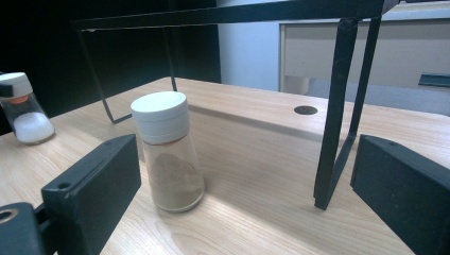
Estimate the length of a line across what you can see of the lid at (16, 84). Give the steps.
Physical size ~ 5.7 cm
Edge pixels: (16, 72), (16, 97)
Apparent size = 97 - 72 = 25 px
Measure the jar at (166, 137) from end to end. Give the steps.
Physical size ~ 16.4 cm
Edge pixels: (156, 92), (184, 209)
Apparent size = sqrt((184 - 156)**2 + (209 - 92)**2) = 120 px
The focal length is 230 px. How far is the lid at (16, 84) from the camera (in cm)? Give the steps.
Distance from the camera = focal length * physical size / apparent size = 230 * 5.7 / 25 = 52.4 cm
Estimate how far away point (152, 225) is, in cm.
31.2
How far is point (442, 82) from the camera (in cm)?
121.9
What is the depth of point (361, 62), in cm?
140.7
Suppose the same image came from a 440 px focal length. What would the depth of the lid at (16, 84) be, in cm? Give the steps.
Distance from the camera = focal length * physical size / apparent size = 440 * 5.7 / 25 = 100.3 cm
